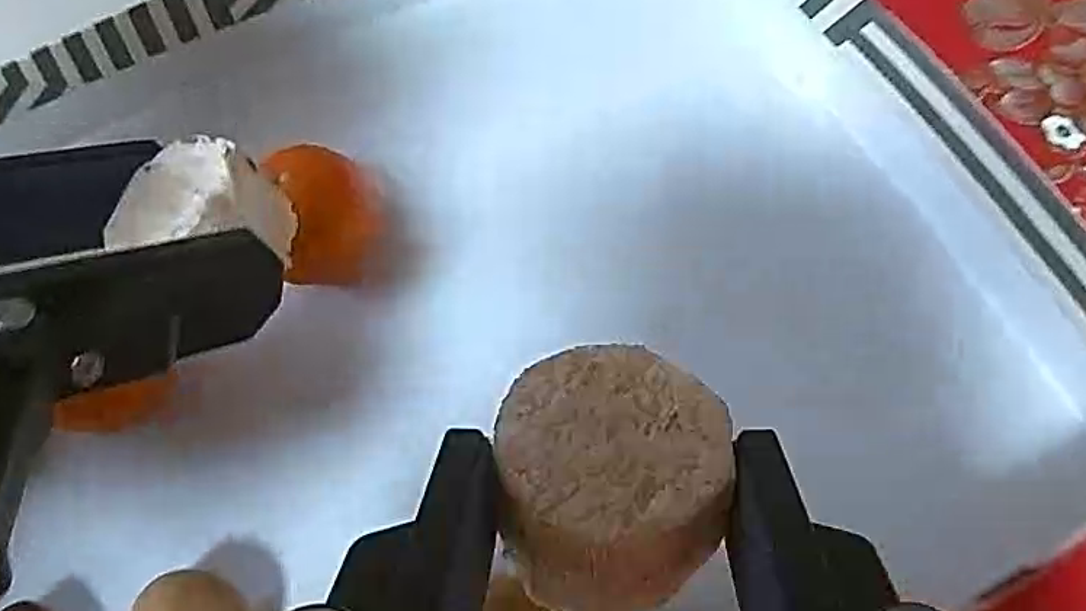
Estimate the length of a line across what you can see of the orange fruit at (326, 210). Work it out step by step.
Real span ≈ 3.3 cm
Opposite edges: (310, 144), (344, 284)
Apparent span = sqrt((344 - 310)^2 + (284 - 144)^2) = 144 px
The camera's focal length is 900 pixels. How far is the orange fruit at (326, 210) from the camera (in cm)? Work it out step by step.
Depth = focal length * real span / apparent span = 900 * 3.3 / 144 = 20.6 cm
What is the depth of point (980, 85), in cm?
23.5
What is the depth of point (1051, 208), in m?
0.163
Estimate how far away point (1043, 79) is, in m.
0.236
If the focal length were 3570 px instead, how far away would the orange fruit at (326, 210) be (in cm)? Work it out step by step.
Depth = focal length * real span / apparent span = 3570 * 3.3 / 144 = 81.8 cm
